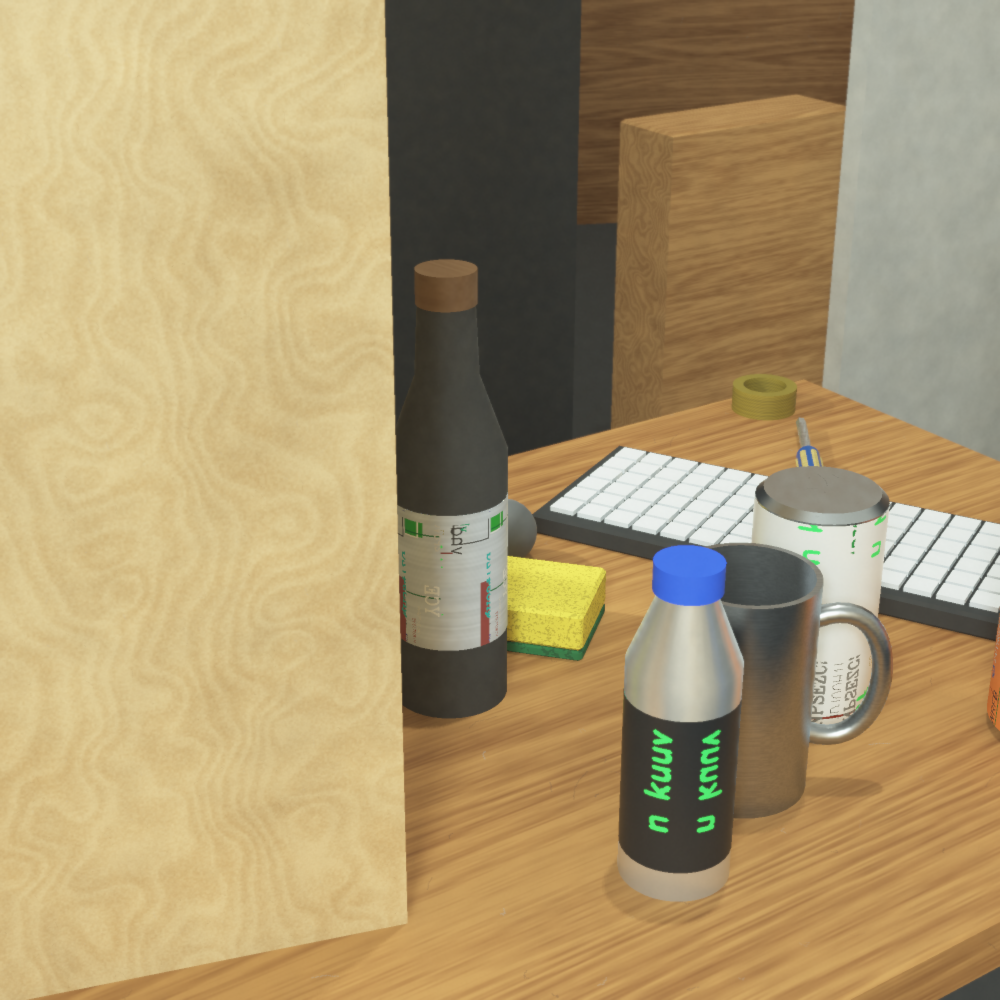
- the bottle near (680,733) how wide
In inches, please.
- Approximately 1.9 in
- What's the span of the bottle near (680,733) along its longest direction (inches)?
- Approximately 6.2 in
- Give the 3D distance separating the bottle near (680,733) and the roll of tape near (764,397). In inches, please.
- Approximately 23.0 in
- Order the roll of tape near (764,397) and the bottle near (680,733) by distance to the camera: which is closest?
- The bottle
